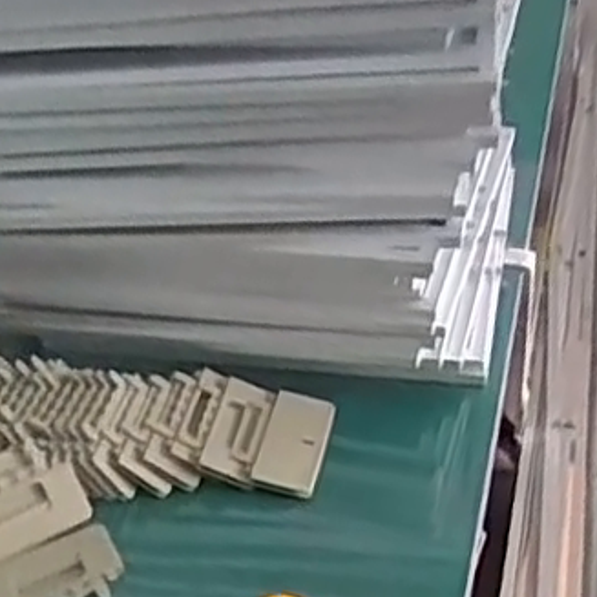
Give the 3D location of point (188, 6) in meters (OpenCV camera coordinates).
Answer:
(-0.064, -0.168, 0.646)

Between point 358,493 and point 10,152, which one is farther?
point 358,493

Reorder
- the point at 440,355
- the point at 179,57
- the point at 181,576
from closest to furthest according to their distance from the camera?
the point at 179,57
the point at 440,355
the point at 181,576

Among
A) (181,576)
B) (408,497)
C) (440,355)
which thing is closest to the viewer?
(440,355)

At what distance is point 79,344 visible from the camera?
32.76 inches

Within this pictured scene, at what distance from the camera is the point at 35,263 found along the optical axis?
758 millimetres

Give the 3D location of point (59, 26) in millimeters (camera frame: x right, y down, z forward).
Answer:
(-142, -161, 660)

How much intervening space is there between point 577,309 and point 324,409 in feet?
1.743

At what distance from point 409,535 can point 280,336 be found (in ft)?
0.697

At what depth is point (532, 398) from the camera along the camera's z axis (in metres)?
0.975

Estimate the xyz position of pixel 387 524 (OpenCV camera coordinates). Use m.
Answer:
(0.069, 0.176, 0.853)

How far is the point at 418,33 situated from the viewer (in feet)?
2.103

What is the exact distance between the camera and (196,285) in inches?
29.31

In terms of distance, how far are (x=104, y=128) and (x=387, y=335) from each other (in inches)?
8.88

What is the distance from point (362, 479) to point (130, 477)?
191mm

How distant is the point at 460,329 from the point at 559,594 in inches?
12.41

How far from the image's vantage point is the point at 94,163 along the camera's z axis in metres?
0.705

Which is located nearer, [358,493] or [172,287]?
[172,287]

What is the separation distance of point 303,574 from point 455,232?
14.27 inches

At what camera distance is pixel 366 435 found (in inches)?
31.05

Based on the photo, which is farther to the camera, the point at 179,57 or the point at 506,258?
the point at 506,258

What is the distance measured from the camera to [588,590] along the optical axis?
93.5 cm

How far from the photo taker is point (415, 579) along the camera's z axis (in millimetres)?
891
